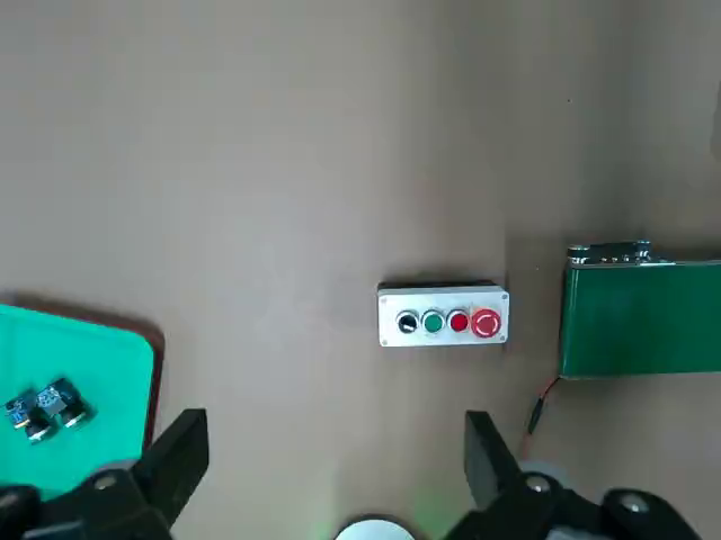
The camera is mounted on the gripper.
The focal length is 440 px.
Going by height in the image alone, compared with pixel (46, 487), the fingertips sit higher.
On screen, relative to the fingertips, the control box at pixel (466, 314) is higher.
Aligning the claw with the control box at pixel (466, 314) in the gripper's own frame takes 5.4 inches right and 2.0 inches down.
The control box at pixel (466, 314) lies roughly 17.1 inches from the fingertips.
